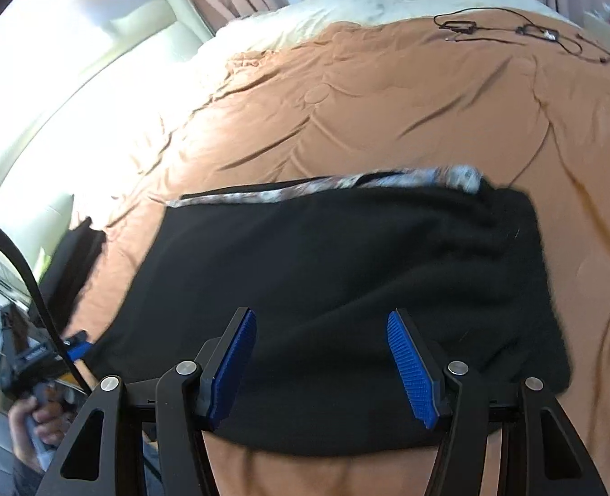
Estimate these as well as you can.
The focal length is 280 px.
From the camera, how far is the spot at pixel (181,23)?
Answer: ~1.183 m
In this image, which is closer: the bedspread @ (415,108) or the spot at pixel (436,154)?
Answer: the spot at pixel (436,154)
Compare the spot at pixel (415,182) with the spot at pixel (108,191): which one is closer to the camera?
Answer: the spot at pixel (415,182)
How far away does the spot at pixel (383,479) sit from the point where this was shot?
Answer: ~0.137 m
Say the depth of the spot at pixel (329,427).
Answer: ~0.169 m
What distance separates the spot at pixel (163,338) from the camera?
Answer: ~0.288 m
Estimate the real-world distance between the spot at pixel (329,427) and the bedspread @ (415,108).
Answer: ~0.379 m
